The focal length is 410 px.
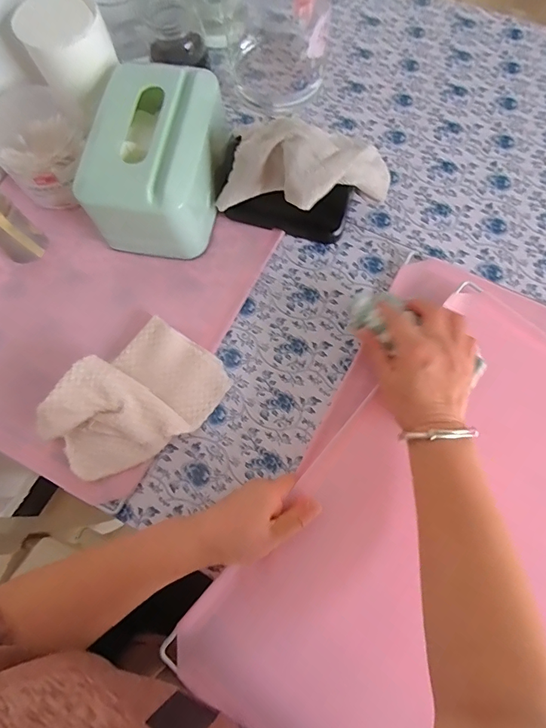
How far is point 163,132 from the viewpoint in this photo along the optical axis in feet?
1.340

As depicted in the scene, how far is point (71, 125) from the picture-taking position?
47.1cm

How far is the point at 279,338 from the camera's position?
1.450ft

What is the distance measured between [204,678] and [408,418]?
0.268 metres

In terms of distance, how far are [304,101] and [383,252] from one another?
0.237 meters

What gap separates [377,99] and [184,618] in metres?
0.623

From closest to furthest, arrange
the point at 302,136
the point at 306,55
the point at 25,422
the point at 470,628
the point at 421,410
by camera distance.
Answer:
the point at 470,628 → the point at 421,410 → the point at 302,136 → the point at 25,422 → the point at 306,55

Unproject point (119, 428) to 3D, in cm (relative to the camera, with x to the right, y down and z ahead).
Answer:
(-14.4, 6.0, 38.9)

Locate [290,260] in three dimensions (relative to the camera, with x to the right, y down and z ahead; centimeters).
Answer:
(2.0, -11.7, 47.0)

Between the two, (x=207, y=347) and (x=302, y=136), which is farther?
(x=207, y=347)

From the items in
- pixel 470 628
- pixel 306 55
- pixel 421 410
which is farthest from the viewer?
pixel 306 55

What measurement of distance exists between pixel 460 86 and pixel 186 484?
1.951ft

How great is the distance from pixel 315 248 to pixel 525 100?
343 millimetres

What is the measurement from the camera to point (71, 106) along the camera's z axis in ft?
1.466

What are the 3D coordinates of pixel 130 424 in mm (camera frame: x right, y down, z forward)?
(-133, 56, 387)

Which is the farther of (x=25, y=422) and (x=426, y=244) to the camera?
(x=426, y=244)

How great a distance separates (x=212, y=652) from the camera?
339 millimetres

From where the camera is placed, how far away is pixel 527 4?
52.47 inches

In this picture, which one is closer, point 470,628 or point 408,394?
point 470,628

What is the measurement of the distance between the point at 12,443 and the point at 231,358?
0.767 ft

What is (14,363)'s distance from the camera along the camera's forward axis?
430mm

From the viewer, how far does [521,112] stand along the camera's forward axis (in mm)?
521

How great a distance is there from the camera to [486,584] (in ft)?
0.854
